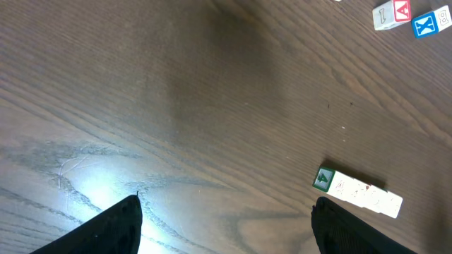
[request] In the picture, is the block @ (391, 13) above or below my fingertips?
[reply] In the picture, the block @ (391, 13) is above the fingertips.
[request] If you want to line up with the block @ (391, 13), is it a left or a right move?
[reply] The answer is right.
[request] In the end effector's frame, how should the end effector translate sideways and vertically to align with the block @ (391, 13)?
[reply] Go 21.5cm to the right and 7.6cm up.
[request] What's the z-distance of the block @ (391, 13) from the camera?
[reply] The camera is 29.7cm from the block @ (391, 13).
